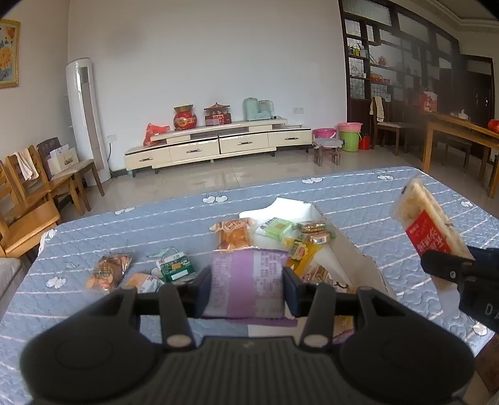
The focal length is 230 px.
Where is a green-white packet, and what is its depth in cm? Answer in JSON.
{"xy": [175, 268], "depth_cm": 34.8}
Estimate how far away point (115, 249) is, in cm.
43.5
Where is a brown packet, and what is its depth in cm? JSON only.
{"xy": [108, 271], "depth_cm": 33.8}
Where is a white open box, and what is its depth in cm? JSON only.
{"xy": [315, 215], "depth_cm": 45.1}
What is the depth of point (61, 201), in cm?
179.8
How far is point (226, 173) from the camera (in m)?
2.230
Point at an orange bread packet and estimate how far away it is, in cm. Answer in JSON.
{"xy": [234, 235], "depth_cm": 39.8}
